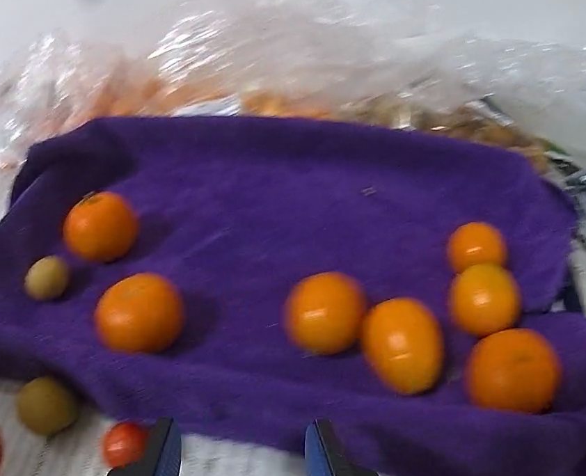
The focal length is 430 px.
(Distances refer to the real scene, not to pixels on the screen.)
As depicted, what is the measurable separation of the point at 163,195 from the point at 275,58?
0.144 meters

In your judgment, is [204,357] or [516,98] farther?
[516,98]

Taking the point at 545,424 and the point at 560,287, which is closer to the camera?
the point at 545,424

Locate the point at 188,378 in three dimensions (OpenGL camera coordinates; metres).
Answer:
(-0.037, -0.049, -0.142)

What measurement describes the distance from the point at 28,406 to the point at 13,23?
0.454 metres

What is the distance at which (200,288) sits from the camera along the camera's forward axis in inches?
8.59

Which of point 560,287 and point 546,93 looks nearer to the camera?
point 560,287

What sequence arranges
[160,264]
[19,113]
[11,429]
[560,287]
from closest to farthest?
[11,429]
[560,287]
[160,264]
[19,113]

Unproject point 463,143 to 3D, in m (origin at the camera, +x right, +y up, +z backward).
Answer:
(0.118, 0.069, -0.278)

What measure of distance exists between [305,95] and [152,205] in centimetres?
14.3

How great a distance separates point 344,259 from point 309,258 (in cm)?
1.9

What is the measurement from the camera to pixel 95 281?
8.82 inches

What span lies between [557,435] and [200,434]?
142 mm

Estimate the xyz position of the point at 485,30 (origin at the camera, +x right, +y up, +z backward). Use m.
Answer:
(0.148, 0.163, -0.278)

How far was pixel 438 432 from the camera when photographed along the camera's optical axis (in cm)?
13.3

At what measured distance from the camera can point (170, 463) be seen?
89mm

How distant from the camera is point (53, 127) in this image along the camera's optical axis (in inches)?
12.50

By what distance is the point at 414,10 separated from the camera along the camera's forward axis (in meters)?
0.278

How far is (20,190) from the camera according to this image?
257mm

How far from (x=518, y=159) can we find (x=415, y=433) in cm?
21.5

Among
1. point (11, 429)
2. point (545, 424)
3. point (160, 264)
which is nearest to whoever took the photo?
point (545, 424)

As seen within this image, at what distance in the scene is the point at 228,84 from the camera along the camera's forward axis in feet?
1.078

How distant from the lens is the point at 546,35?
0.304 metres
